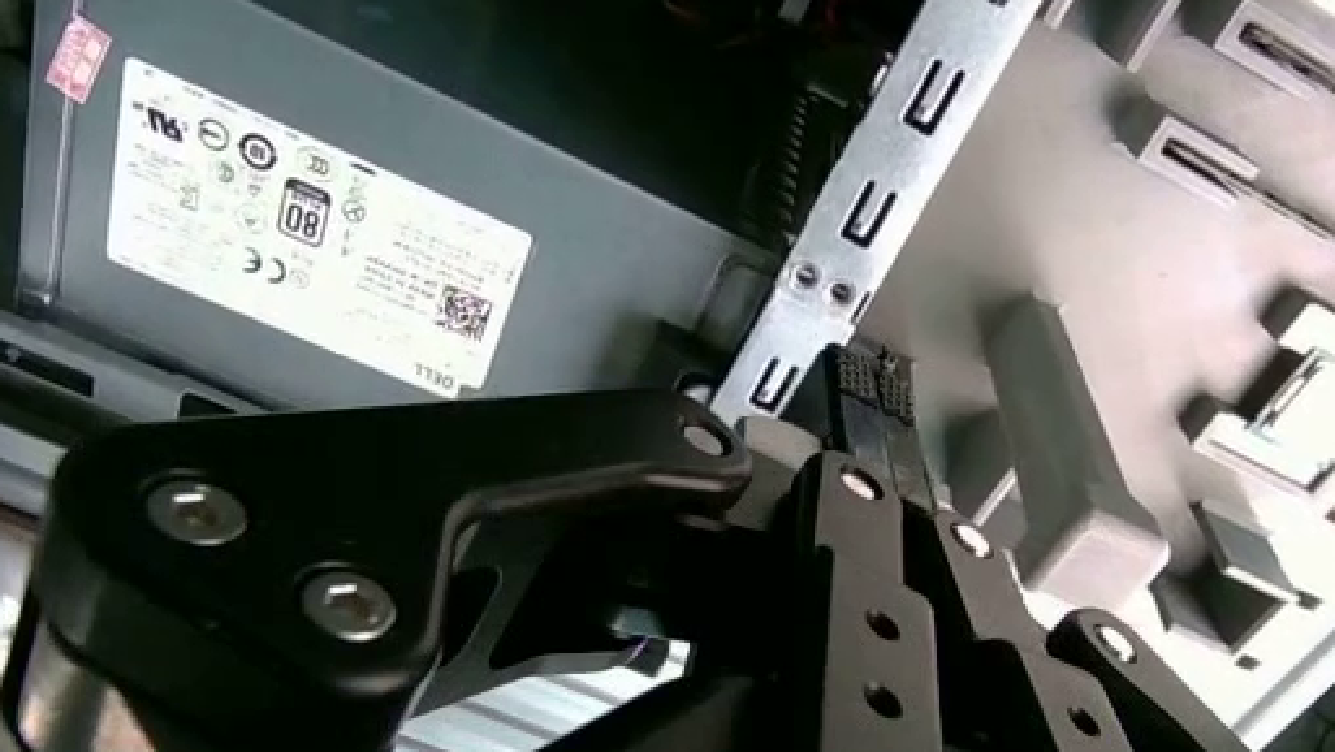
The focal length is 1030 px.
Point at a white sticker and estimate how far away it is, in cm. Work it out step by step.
Pixel: (240, 212)
Edge pixels: (115, 156), (503, 320)
Size in the image = √((503 − 115)² + (320 − 156)²) = 421 px
True size ≈ 7.8 cm
Depth = focal length × true size / size in the image = 1030 × 7.8 / 421 = 19.1 cm
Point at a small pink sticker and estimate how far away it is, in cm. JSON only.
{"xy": [84, 45], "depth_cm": 18.3}
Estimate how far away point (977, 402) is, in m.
0.386
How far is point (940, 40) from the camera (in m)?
0.162
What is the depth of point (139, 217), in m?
0.200
